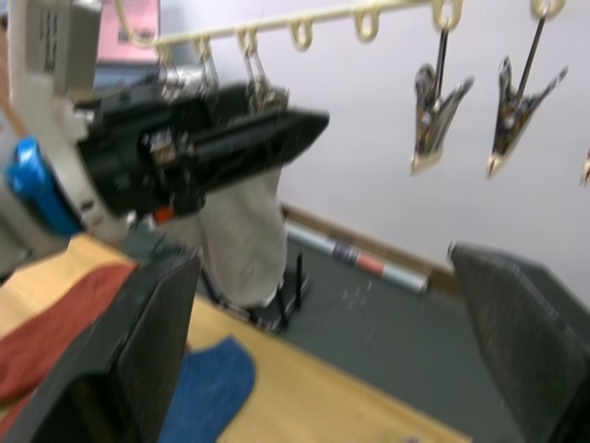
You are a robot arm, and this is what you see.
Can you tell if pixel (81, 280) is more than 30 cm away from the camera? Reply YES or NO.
YES

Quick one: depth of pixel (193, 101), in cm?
It's about 16.7 cm away.

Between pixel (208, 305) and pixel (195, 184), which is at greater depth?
Pixel (208, 305) is further.

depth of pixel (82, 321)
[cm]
Approximately 35.5 cm.

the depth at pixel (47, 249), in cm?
That's 16.2 cm.

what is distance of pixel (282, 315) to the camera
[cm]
I'd estimate 99.6 cm.

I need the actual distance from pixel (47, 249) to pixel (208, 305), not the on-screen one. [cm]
About 21.0 cm, straight-line.

